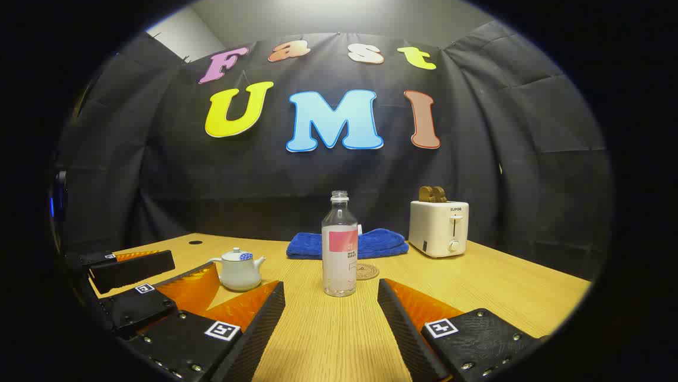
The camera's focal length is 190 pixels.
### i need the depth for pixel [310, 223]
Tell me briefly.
Looks like 0.640 m.

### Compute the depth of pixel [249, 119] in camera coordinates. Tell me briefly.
0.631 m from the camera.

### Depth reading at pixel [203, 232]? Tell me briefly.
Its depth is about 0.623 m.

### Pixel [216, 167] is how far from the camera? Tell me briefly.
I'd estimate 0.630 m.

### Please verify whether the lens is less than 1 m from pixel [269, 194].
yes

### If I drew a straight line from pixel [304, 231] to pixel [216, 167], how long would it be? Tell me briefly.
About 0.463 m.

